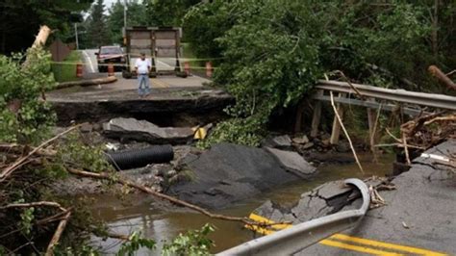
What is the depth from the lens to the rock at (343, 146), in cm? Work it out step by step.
Edge pixels: (335, 147), (350, 147)
Actual span parallel to the image plane ≈ 35.7 cm
Span in the image = 350 - 335 = 15 px
Focal length ≈ 600 px
Distance = focal length · actual span / span in the image = 600 · 35.7 / 15 = 1428.0 cm
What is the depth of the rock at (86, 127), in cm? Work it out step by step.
Edge pixels: (78, 127), (93, 127)
Actual span parallel to the image plane ≈ 34.2 cm
Span in the image = 93 - 78 = 15 px
Distance = focal length · actual span / span in the image = 600 · 34.2 / 15 = 1368.0 cm
